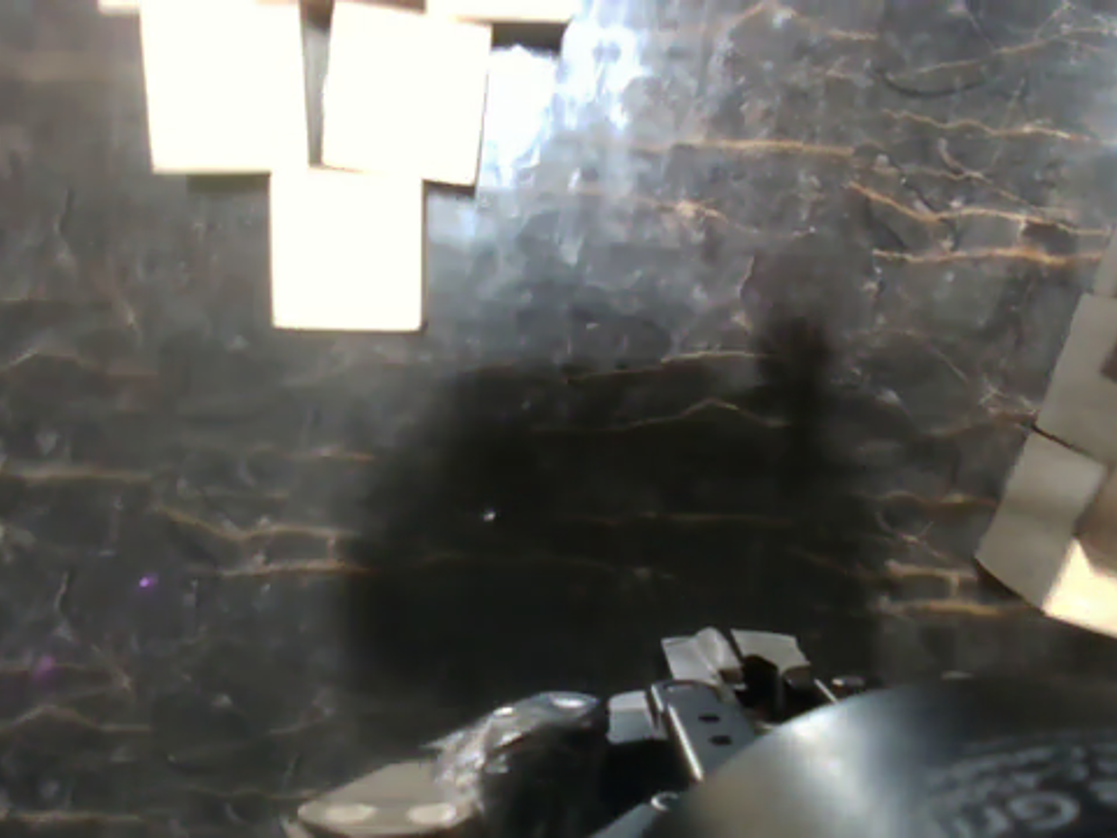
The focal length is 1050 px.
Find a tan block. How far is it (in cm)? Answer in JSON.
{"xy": [222, 45], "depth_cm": 33.4}
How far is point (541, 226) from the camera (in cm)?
40.0
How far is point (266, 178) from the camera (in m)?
0.390
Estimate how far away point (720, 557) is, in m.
0.433
